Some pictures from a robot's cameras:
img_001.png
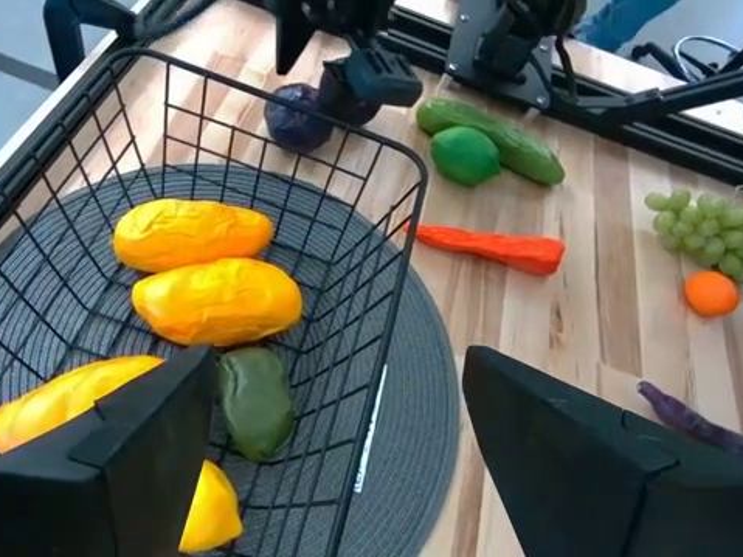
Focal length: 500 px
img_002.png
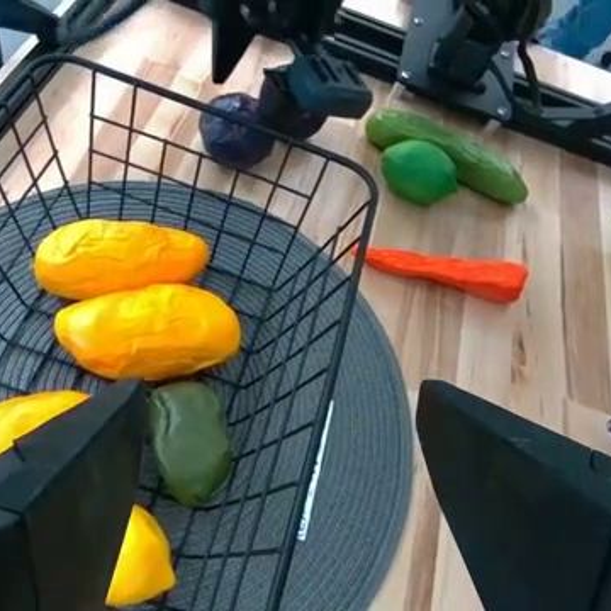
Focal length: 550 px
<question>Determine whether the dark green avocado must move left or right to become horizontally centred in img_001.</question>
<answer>right</answer>
